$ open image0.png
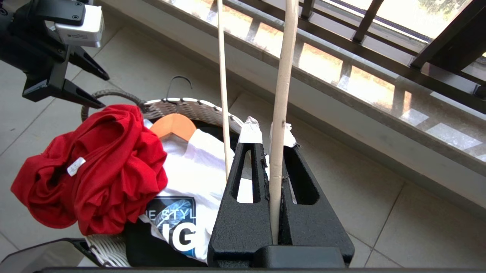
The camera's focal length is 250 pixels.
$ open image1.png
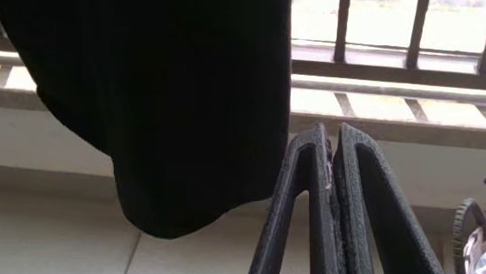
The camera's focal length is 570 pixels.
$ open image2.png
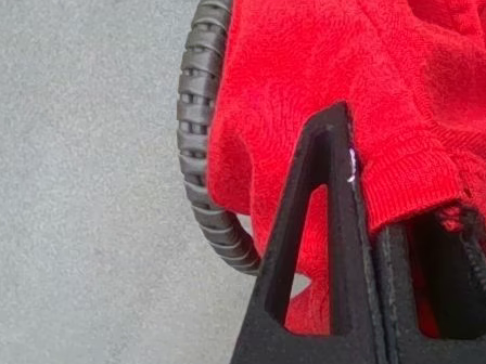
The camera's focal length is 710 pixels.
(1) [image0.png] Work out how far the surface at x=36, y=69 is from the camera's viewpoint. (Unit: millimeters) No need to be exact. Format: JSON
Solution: {"result_mm": 283}
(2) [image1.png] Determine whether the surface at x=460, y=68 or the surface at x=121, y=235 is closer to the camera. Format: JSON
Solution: {"result": "surface at x=460, y=68"}
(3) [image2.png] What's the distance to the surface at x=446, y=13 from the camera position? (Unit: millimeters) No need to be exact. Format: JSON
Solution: {"result_mm": 169}
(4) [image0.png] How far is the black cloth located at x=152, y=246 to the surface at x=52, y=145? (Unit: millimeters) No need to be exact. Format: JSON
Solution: {"result_mm": 247}
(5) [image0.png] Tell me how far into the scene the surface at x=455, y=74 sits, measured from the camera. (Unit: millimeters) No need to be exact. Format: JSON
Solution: {"result_mm": 479}
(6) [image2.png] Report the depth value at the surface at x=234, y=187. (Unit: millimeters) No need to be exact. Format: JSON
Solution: {"result_mm": 178}
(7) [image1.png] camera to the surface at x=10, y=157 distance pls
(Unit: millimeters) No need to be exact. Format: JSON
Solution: {"result_mm": 1150}
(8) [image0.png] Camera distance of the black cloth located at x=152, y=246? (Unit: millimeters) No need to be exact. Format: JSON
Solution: {"result_mm": 435}
